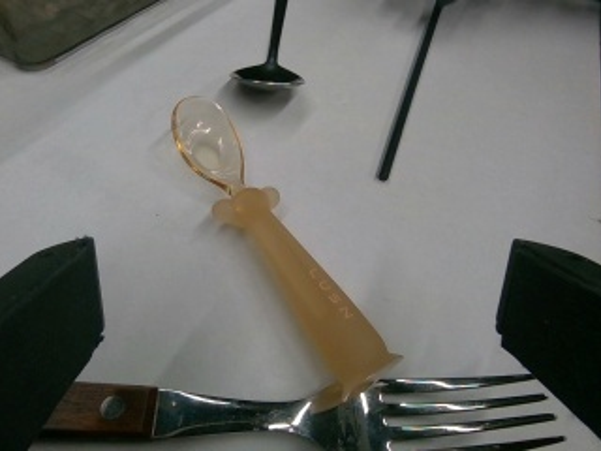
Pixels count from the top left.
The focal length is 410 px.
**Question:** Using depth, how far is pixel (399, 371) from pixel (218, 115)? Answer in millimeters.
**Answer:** 130 mm

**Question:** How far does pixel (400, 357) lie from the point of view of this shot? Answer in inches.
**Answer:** 4.6 in

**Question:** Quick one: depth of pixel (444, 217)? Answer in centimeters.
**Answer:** 17.7 cm

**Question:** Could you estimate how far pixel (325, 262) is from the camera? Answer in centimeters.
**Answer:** 15.1 cm

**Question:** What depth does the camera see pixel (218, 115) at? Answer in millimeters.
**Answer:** 185 mm

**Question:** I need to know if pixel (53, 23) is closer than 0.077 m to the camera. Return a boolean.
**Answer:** False

